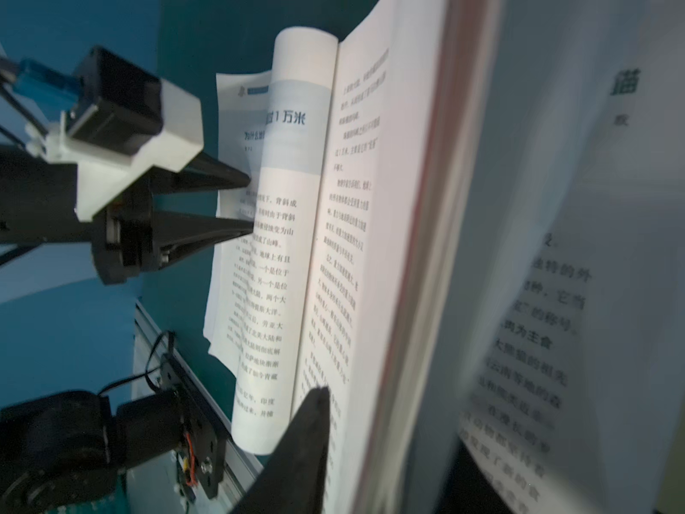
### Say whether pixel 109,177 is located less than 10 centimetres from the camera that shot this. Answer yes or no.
No.

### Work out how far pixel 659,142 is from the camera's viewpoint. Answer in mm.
79 millimetres.

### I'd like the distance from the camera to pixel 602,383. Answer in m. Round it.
0.09 metres.

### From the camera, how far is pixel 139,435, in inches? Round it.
13 inches.

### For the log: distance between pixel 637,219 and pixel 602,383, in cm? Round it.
5 centimetres.

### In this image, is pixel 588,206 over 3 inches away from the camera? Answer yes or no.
Yes.

